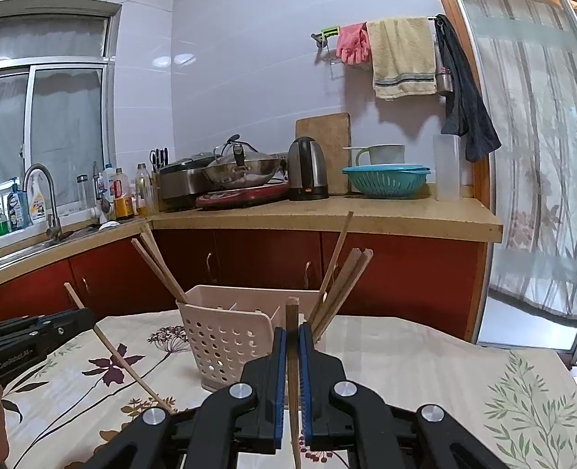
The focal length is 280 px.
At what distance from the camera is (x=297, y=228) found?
26.41 inches

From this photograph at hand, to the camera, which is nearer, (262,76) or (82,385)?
(82,385)

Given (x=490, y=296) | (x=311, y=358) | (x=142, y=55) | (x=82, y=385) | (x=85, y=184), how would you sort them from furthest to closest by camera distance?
(x=142, y=55)
(x=85, y=184)
(x=490, y=296)
(x=82, y=385)
(x=311, y=358)

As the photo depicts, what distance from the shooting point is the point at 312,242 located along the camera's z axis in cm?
67.7

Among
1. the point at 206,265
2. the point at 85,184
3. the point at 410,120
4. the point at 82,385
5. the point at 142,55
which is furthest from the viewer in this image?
the point at 142,55

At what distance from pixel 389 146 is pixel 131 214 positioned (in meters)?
1.24

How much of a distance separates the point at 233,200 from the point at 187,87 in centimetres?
116.6

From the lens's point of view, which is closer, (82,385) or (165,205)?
(82,385)

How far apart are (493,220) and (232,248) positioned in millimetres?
691

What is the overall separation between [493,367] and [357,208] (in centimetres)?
49.0

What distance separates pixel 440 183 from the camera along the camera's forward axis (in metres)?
0.78

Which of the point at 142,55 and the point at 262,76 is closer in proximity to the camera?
the point at 262,76

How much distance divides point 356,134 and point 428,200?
0.47m

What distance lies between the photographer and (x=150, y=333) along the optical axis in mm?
521

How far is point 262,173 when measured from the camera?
3.414 ft

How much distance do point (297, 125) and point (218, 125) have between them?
1.729 ft

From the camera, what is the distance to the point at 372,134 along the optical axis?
1.07m

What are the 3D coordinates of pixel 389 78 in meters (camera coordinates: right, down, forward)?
(0.380, -0.612, 0.914)

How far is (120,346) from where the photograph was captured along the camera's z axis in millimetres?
473

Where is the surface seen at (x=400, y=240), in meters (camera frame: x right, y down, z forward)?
(0.235, 0.008, 0.558)

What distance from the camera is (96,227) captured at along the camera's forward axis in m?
1.07

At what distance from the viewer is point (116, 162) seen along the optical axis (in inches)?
54.52

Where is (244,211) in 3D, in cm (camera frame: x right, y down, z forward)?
(-12.9, -6.8, 82.1)
